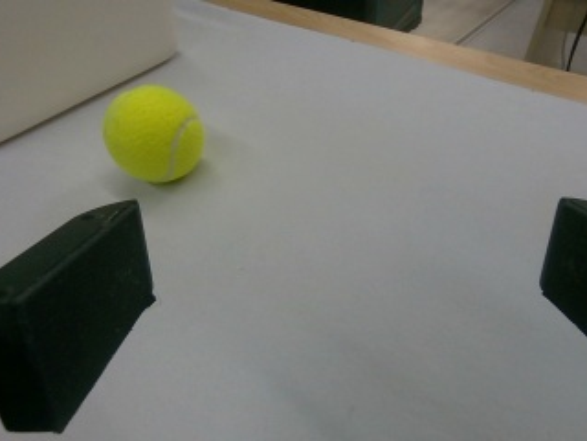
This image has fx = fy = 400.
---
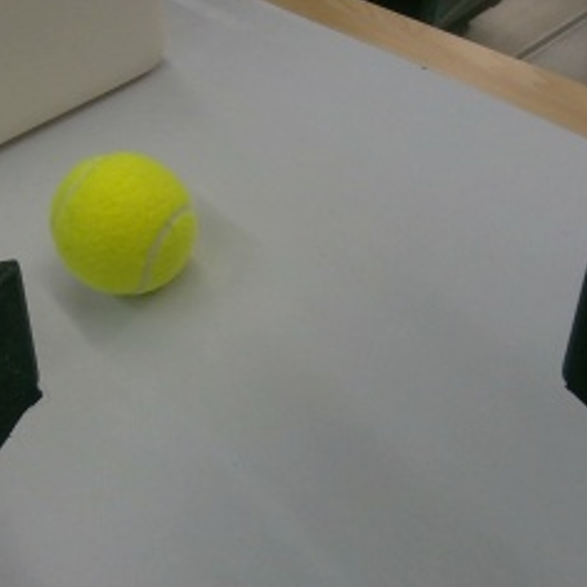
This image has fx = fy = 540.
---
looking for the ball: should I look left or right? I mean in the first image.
left
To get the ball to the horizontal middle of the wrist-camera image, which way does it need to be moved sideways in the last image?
right
